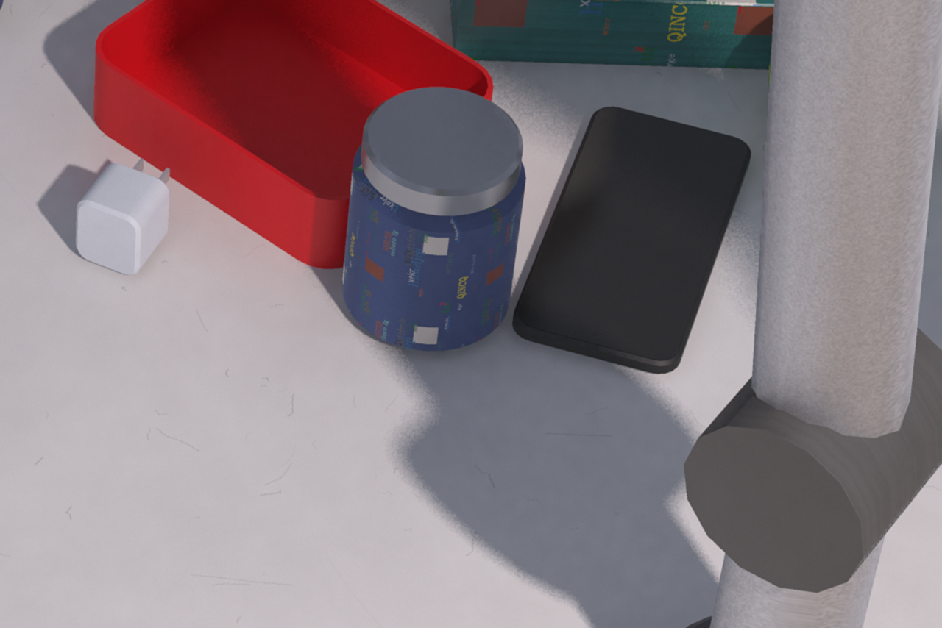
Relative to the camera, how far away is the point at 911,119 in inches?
50.64

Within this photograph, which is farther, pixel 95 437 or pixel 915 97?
pixel 95 437

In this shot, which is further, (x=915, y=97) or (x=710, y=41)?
(x=710, y=41)

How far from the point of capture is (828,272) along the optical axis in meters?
1.32

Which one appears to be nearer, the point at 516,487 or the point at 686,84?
the point at 516,487

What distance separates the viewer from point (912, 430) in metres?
1.39

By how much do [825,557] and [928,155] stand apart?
6.37 inches

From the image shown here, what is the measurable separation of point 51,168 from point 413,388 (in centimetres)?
20.3

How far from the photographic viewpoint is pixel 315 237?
169.7 cm

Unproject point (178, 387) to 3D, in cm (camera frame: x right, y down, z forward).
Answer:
(-12.3, 3.1, 165.2)

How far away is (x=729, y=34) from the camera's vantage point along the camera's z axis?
1.81 meters

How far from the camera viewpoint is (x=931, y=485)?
1.65 meters

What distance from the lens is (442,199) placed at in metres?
1.61

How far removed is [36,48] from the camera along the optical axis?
1795 millimetres

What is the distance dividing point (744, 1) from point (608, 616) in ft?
1.15

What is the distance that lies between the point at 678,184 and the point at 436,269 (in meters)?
0.17

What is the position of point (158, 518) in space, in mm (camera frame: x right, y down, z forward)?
(-127, 83, 1599)
